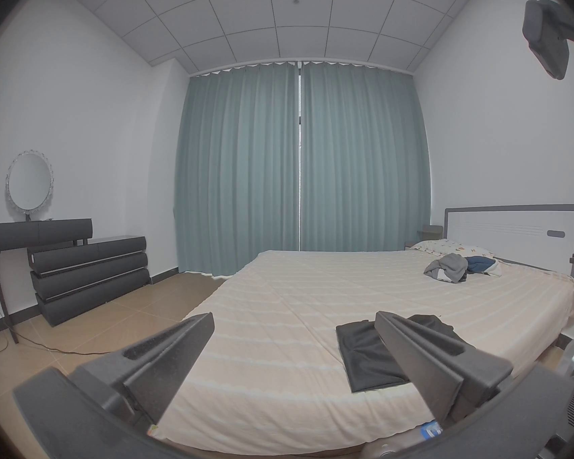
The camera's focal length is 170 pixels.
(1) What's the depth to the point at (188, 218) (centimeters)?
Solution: I'd estimate 205.3 centimeters.
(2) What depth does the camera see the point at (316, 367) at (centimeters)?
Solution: Approximately 30.5 centimeters.
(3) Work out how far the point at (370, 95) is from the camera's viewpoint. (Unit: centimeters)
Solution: Somewhere near 177.6 centimeters.
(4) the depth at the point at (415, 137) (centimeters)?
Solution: The point at (415, 137) sits about 176.7 centimeters away.
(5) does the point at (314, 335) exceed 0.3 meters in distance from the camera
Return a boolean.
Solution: True
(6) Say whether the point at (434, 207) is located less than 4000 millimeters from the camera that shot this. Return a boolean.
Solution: True
